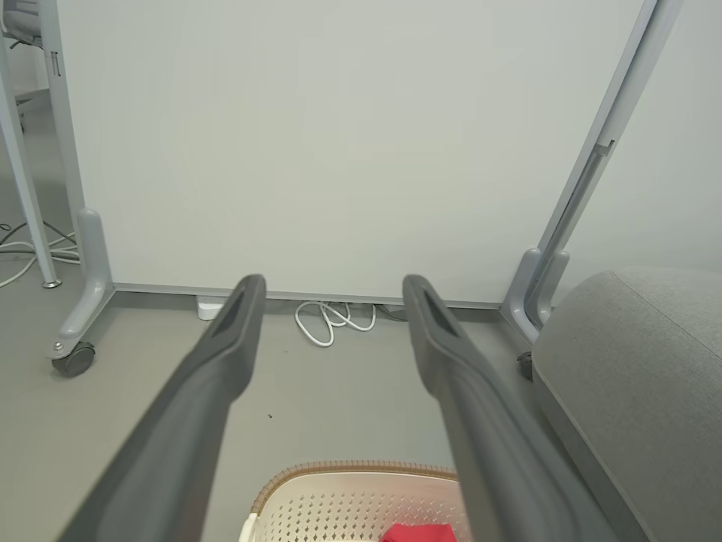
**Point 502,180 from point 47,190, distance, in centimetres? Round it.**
154 cm

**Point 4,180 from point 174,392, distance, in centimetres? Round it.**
177 cm

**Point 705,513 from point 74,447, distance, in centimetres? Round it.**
82 cm

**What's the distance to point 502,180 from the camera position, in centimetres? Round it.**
76 cm

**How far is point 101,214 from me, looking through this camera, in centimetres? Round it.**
67 cm

